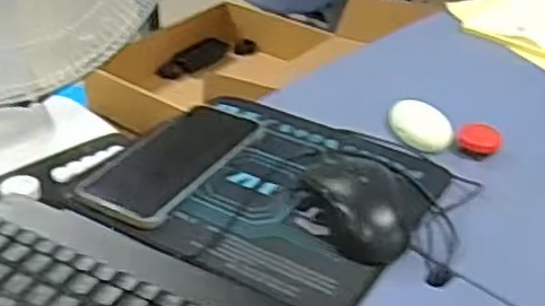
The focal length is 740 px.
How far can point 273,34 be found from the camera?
147.9cm

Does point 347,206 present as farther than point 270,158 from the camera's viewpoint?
No

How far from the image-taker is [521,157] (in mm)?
660

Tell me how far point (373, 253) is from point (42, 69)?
0.64 meters

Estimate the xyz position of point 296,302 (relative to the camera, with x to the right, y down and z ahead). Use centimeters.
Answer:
(1.6, 9.6, 47.9)

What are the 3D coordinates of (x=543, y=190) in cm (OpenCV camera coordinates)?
(22.1, 3.0, 61.0)

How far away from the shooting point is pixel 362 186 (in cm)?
53.7

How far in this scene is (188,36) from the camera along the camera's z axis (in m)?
1.40

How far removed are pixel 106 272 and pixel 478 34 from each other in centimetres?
54.0

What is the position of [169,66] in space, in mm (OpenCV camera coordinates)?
(-187, -158, 1342)

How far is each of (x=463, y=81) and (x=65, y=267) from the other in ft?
1.53

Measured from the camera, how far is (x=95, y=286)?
0.45 meters

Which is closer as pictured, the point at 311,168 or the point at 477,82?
the point at 311,168

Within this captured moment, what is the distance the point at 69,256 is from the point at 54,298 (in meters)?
0.03

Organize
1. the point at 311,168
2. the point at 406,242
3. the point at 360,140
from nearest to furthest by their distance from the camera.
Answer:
the point at 406,242
the point at 311,168
the point at 360,140

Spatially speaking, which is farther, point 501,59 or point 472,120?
point 501,59

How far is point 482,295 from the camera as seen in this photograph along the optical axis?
0.49m

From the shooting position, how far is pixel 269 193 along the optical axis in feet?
1.89

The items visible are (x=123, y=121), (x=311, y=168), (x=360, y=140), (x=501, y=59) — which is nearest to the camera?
(x=311, y=168)

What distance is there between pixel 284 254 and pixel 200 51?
3.093ft

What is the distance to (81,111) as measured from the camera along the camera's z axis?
45.89 inches

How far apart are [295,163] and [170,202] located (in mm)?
110

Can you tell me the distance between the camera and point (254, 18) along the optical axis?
58.12 inches
